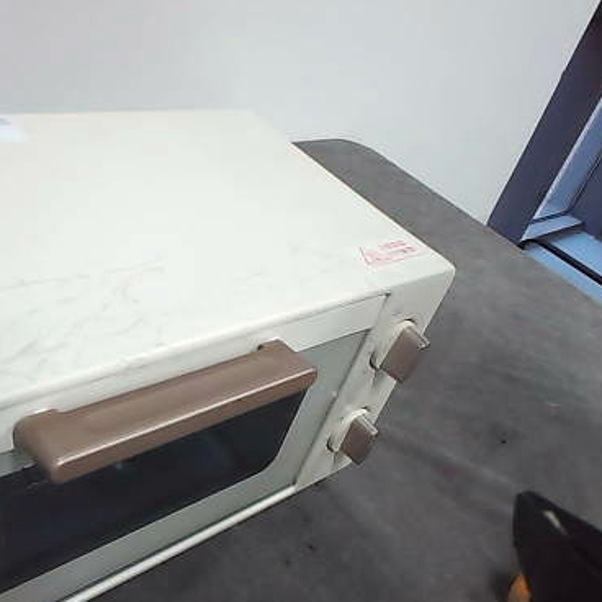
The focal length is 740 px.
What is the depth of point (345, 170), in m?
1.088
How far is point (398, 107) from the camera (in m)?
1.241
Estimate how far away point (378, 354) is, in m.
0.445
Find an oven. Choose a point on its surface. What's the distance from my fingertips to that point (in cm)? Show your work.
Where the fingertips would meet: at (265, 518), depth: about 12.3 cm
Oven: at (51, 292), depth: about 31.2 cm
Forward = object depth - fingertip depth = 31.2 - 12.3 = 18.9 cm
Right of the fingertips: about -8.8 cm
Down from the fingertips: about -5.0 cm
Straight-line distance = sqrt(forward^2 + right^2 + down^2) = sqrt(18.9^2 + (-8.8)^2 + (-5.0)^2) = 21.4 cm
